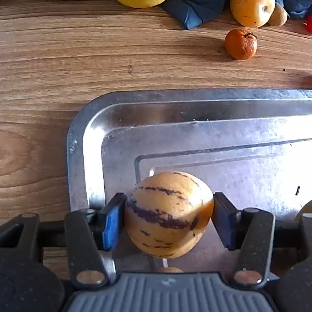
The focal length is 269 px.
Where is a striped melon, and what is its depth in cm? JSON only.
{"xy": [169, 214], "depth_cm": 11.9}
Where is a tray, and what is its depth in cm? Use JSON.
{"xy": [83, 137], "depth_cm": 16.5}
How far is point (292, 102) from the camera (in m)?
0.220
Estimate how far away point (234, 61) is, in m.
0.238
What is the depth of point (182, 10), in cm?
23.4
